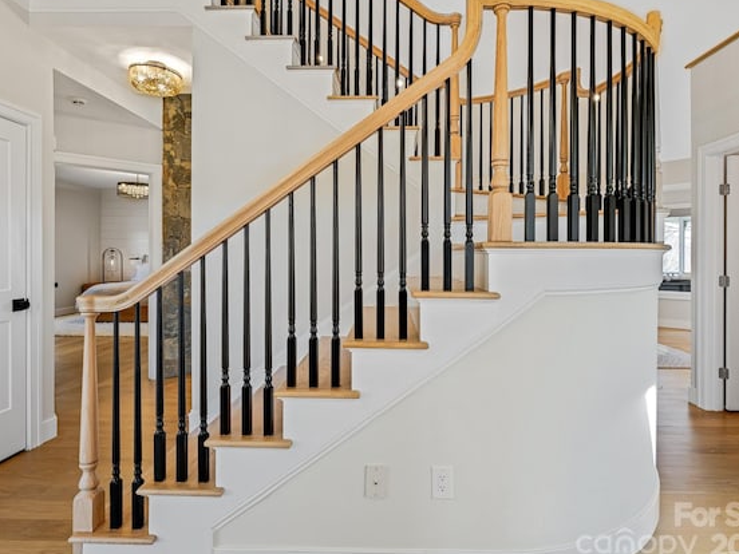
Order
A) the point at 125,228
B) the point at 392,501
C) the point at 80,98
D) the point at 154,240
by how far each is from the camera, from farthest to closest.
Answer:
the point at 125,228 → the point at 154,240 → the point at 80,98 → the point at 392,501

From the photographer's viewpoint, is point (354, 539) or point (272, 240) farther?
point (272, 240)

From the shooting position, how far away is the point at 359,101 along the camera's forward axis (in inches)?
116

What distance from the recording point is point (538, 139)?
4219mm

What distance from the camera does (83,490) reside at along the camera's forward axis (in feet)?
6.07

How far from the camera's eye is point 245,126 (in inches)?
117

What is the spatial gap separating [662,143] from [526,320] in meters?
5.93

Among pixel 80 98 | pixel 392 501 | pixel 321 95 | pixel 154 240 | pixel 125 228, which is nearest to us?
pixel 392 501

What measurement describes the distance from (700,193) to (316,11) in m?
3.15

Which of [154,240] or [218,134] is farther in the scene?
[154,240]

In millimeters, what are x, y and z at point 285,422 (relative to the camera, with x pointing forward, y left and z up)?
(1797, 307, -535)

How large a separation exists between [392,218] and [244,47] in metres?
1.40

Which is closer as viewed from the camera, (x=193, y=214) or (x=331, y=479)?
(x=331, y=479)

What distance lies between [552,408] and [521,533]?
48 centimetres

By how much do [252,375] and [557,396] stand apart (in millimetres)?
1897

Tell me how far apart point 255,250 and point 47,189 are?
1469 mm

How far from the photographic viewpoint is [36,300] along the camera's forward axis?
3.10 meters

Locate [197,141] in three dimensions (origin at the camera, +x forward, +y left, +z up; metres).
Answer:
(2.97, 1.07, 0.85)

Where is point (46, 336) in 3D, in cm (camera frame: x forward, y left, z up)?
(321, 212, -39)

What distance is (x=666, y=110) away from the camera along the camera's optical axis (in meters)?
5.91

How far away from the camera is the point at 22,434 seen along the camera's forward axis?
3.01 metres

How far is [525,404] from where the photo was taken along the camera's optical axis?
1756mm

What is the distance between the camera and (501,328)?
1.73m
